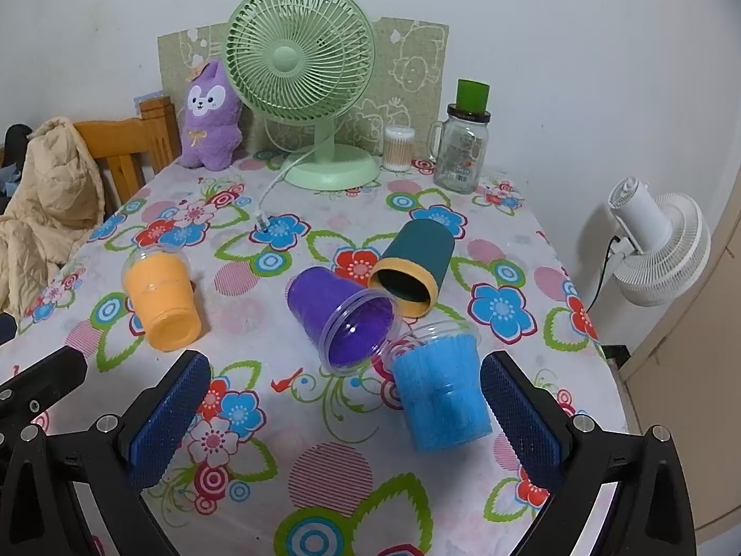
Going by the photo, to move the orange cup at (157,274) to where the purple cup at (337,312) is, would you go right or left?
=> right
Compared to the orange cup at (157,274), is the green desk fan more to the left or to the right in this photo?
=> right
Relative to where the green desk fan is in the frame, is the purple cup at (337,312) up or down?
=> down
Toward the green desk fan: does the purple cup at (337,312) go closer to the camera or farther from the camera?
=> farther
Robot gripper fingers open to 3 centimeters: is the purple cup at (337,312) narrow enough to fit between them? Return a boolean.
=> false
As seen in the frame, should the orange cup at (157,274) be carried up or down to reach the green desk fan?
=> up
